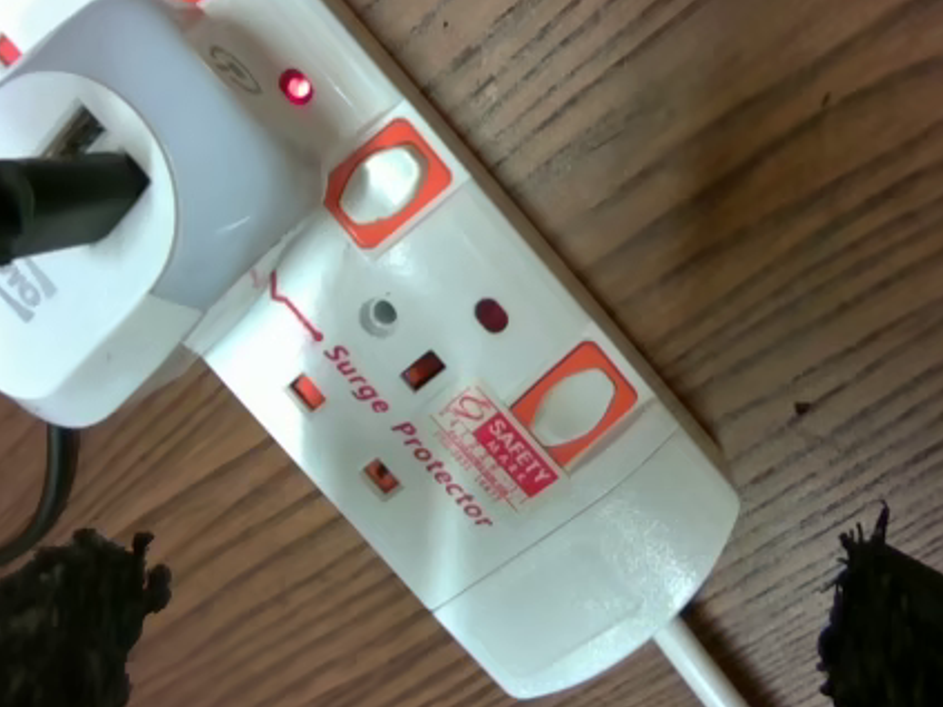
**Which way should you move, and how far in each direction, so you point directly at the small red light at (299, 90)?**
3.5 cm left, then 5.3 cm up

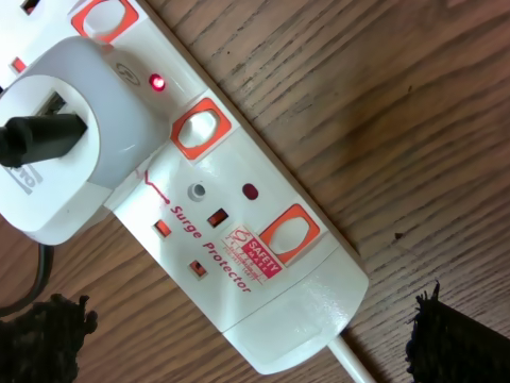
**Which way should you move, and how far in each direction, so you point directly at the small red light at (158, 83)?**
3.5 cm left, then 5.4 cm up

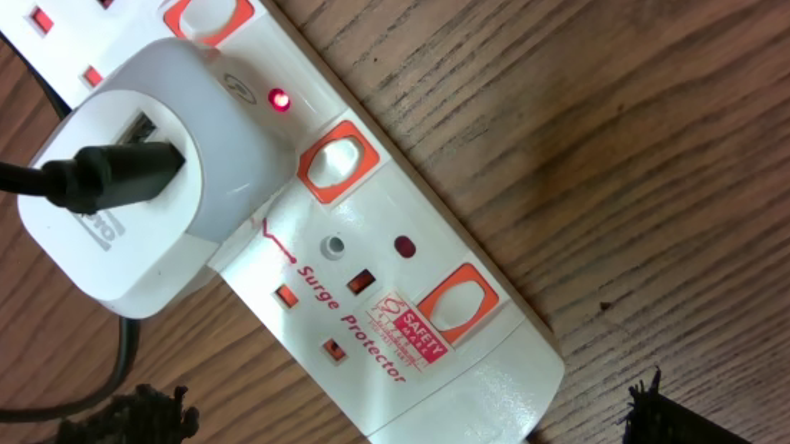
**Which way should you move, and how far in each direction, so you point directly at the small red light at (281, 102)?**
3.5 cm left, then 5.3 cm up

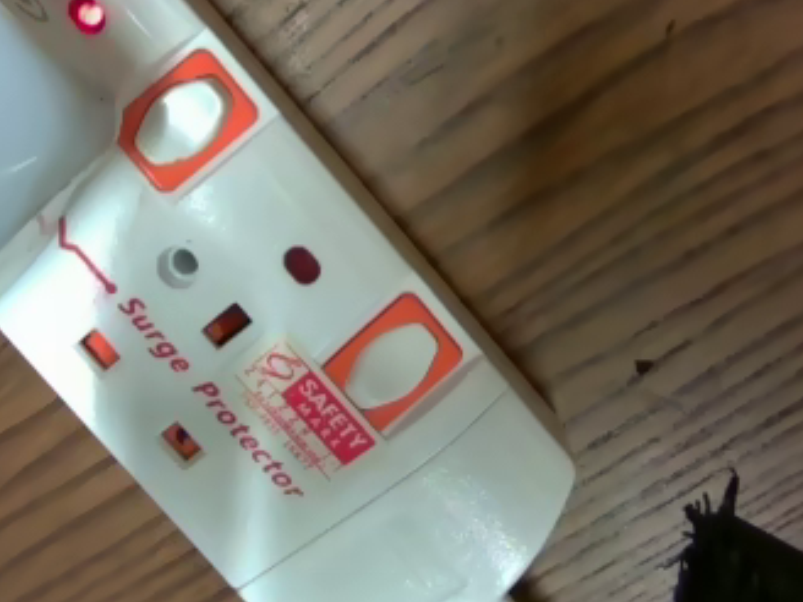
**Which way should you move, and how far in each direction, so you point directly at the small red light at (84, 11)?**
3.7 cm left, then 5.4 cm up

